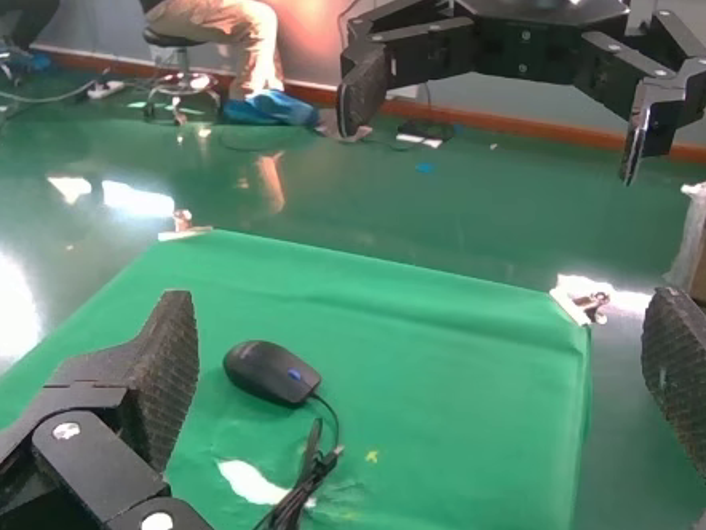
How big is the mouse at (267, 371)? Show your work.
True size ≈ 9.7 cm
Opposite edges: (229, 352), (312, 393)
Apparent size = √((312 - 229)² + (393 - 352)²) = 93 px
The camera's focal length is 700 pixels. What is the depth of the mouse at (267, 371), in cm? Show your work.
Distance from the camera = focal length · true size / apparent size = 700 · 9.7 / 93 = 73.0 cm
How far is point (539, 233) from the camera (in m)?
2.554
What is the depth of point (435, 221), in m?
2.625
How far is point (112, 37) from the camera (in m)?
3.874
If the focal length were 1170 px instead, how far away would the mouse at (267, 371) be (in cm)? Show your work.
Distance from the camera = focal length · true size / apparent size = 1170 · 9.7 / 93 = 122.0 cm
